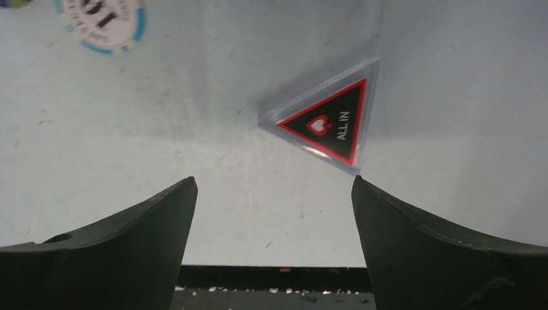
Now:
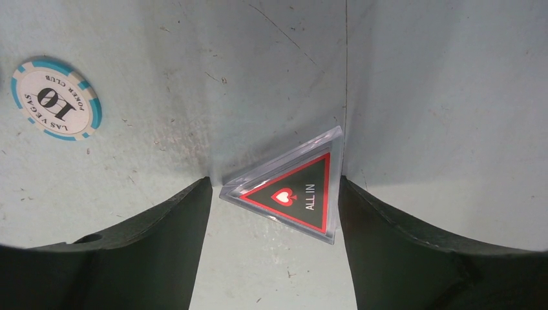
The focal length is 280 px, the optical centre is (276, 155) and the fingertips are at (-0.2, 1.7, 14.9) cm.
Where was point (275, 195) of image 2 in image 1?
[311, 123]
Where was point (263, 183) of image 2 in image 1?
[301, 110]
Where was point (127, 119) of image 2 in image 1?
[169, 34]
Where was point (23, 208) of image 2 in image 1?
[39, 134]
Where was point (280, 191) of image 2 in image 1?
[316, 118]
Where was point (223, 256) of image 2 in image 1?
[241, 194]
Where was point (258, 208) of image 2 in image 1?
[294, 137]
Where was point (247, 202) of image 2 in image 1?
[284, 130]
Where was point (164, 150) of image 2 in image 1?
[200, 71]
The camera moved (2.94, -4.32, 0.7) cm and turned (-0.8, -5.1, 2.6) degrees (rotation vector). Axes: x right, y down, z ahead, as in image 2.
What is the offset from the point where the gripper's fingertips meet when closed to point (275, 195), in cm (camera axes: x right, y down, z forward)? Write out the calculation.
Match in image 1: (311, 123)
Lens distortion: small
Without the rotation = (311, 123) rotated by (0.8, 5.1, -2.6) degrees = (335, 116)
Parallax in y = 116 − 195 = -79 px
Pixels from centre = 116 − 155 = -39 px
Depth = (focal length × move down − pixels from centre × move ahead) / parallax = (280 × (-4.32) − (-39) × 0.7) / (-79) = (-1209.6 − (-27.3)) / (-79) = -1182.3 / (-79) = 15.0 cm
Right of the camera = (x − centre x) × depth / focal length = (275 − 276) × 15.0 / 280 = -0.1 cm
Down from the camera = (y − centre y) × depth / focal length = (195 − 155) × 15.0 / 280 = 2.1 cm
Offset = (right, down, depth) − fingertips = (-0.1, 2.1, 15.0) − (-0.2, 1.7, 14.9) = (0.1, 0.4, 0.1) cm
Is that point where the fingertips would close? yes
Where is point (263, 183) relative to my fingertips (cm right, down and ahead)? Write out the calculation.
Match in image 1: (301, 110)
Lens distortion: small
Without the rotation = (301, 110) rotated by (0.8, 5.1, -2.6) degrees = (324, 104)
Parallax in y = 104 − 183 = -79 px
Pixels from centre = 104 − 155 = -51 px
Depth = (focal length × move down − pixels from centre × move ahead) / parallax = (280 × (-4.32) − (-51) × 0.7) / (-79) = (-1209.6 − (-35.7)) / (-79) = -1173.9 / (-79) = 14.9 cm
Right of the camera = (x − centre x) × depth / focal length = (263 − 276) × 14.9 / 280 = -0.7 cm
Down from the camera = (y − centre y) × depth / focal length = (183 − 155) × 14.9 / 280 = 1.5 cm
Offset = (right, down, depth) − fingertips = (-0.7, 1.5, 14.9) − (-0.2, 1.7, 14.9) = (-0.5, -0.2, 0.0) cm
Is that point where the fingertips would close? yes
